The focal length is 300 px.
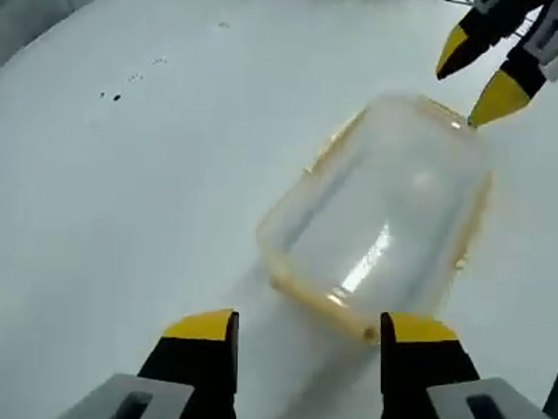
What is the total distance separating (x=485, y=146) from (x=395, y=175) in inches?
5.03

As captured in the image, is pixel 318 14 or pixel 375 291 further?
pixel 318 14

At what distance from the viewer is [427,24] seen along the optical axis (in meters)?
0.404

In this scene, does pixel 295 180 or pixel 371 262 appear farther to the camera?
pixel 295 180

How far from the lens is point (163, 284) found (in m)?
0.216

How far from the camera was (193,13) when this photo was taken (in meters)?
0.439

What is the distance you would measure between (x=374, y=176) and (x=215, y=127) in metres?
0.164

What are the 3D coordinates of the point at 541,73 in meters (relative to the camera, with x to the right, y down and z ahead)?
(0.158, -0.078, 0.112)

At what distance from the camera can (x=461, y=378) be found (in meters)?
0.060

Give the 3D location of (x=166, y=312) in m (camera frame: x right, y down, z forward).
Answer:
(-0.086, 0.079, 0.205)

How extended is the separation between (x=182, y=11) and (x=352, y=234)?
1.646 feet

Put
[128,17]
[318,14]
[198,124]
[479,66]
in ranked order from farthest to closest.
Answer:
[128,17] → [318,14] → [479,66] → [198,124]

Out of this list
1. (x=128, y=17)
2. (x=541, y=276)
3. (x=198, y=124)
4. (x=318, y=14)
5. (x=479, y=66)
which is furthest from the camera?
(x=128, y=17)

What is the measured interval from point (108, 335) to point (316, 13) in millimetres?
517

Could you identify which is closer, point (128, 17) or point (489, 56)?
point (489, 56)

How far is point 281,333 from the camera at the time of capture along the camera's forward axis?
19.6 centimetres

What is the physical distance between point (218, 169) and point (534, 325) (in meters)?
0.323

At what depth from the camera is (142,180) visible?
26.3cm

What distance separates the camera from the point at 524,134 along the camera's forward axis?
0.903 feet

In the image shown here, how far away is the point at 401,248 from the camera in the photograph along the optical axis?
8.71 inches

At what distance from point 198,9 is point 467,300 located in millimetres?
592

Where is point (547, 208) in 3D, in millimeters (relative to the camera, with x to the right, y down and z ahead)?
(287, 9, 224)

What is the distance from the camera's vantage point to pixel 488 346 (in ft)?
0.571
